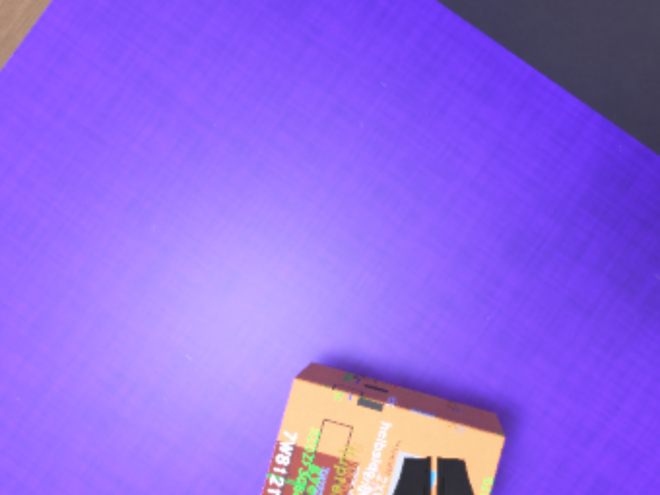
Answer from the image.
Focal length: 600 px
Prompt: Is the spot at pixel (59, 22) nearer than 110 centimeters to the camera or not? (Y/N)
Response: Y

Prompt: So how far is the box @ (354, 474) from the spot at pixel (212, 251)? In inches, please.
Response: 7.0 inches

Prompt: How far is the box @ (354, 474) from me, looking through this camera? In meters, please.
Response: 0.365 meters

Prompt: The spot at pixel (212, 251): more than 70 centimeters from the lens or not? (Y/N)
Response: N

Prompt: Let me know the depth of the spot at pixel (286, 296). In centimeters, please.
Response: 42.7 centimeters

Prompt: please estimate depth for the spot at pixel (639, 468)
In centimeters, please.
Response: 38.7 centimeters

